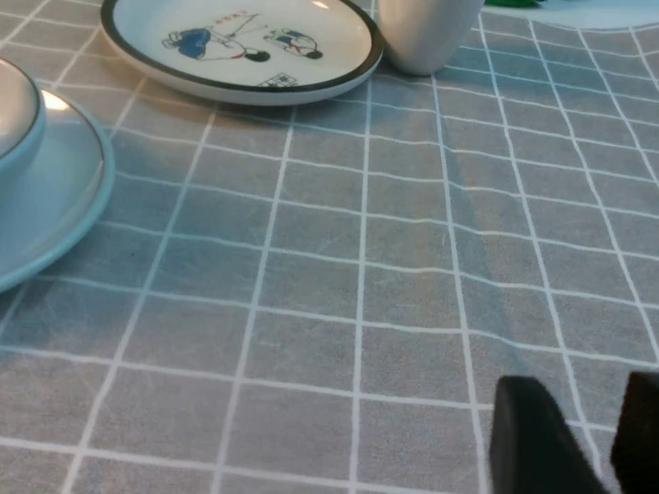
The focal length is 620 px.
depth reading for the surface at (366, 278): 306mm
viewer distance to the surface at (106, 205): 317mm
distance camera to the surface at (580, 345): 295mm
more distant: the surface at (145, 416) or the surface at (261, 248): the surface at (261, 248)
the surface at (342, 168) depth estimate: 374mm
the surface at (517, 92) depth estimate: 484mm
